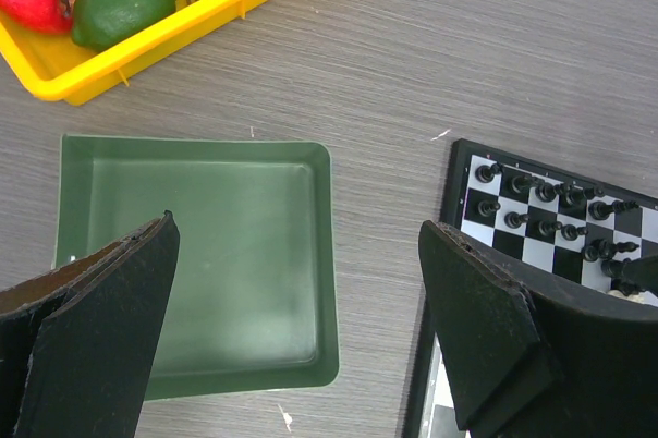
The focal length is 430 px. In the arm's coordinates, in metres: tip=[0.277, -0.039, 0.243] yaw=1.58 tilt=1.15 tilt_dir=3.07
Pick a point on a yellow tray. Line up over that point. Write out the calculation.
Yellow tray: pixel (73, 75)
Going straight down, the gripper lands at: (257, 268)
Error right in the image ≈ -0.143 m
Error up in the image ≈ 0.134 m
Image right, in the arm's axes = (cos(yaw), sin(yaw)) = (cos(1.58), sin(1.58)) = (-0.009, 1.000)
Image up, in the arm's axes = (-sin(yaw), cos(yaw)) = (-1.000, -0.009)
Move = error right × image right + error up × image up = -0.143 × (-0.009, 1.000) + 0.134 × (-1.000, -0.009) = (-0.133, -0.144) m
Goal = tip + move = (0.277, -0.039) + (-0.133, -0.144) = (0.144, -0.183) m
Length of the move = √((-0.133)² + (-0.144)²) = 0.196 m
Lined up before the move (within 0.02 m)? 0.196 ≥ 0.02, so no
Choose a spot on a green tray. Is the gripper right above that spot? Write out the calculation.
Green tray: pixel (250, 320)
Going straight down, the gripper lands at: (257, 268)
Error right in the image ≈ -0.005 m
Error up in the image ≈ -0.042 m
Image right, in the arm's axes = (cos(yaw), sin(yaw)) = (cos(1.58), sin(1.58)) = (-0.009, 1.000)
Image up, in the arm's axes = (-sin(yaw), cos(yaw)) = (-1.000, -0.009)
Move = error right × image right + error up × image up = -0.005 × (-0.009, 1.000) + (-0.042) × (-1.000, -0.009) = (0.042, -0.005) m
Goal = tip + move = (0.277, -0.039) + (0.042, -0.005) = (0.319, -0.044) m
Length of the move = √(0.042² + (-0.005)²) = 0.042 m
Lined up (within 0.02 m)? 0.042 ≥ 0.02, so no
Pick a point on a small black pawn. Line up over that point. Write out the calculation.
Small black pawn: pixel (485, 173)
Going straight down, the gripper lands at: (257, 268)
Error right in the image ≈ 0.208 m
Error up in the image ≈ 0.087 m
Image right, in the arm's axes = (cos(yaw), sin(yaw)) = (cos(1.58), sin(1.58)) = (-0.009, 1.000)
Image up, in the arm's axes = (-sin(yaw), cos(yaw)) = (-1.000, -0.009)
Move = error right × image right + error up × image up = 0.208 × (-0.009, 1.000) + 0.087 × (-1.000, -0.009) = (-0.089, 0.207) m
Goal = tip + move = (0.277, -0.039) + (-0.089, 0.207) = (0.188, 0.168) m
Length of the move = √((-0.089)² + 0.207²) = 0.225 m
Lined up before the move (within 0.02 m)? 0.225 ≥ 0.02, so no
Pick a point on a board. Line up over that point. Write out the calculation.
Board: pixel (552, 253)
Going straight down, the gripper lands at: (257, 268)
Error right in the image ≈ 0.273 m
Error up in the image ≈ 0.013 m
Image right, in the arm's axes = (cos(yaw), sin(yaw)) = (cos(1.58), sin(1.58)) = (-0.009, 1.000)
Image up, in the arm's axes = (-sin(yaw), cos(yaw)) = (-1.000, -0.009)
Move = error right × image right + error up × image up = 0.273 × (-0.009, 1.000) + 0.013 × (-1.000, -0.009) = (-0.015, 0.273) m
Goal = tip + move = (0.277, -0.039) + (-0.015, 0.273) = (0.262, 0.234) m
Length of the move = √((-0.015)² + 0.273²) = 0.273 m
Lined up before the move (within 0.02 m)? 0.273 ≥ 0.02, so no
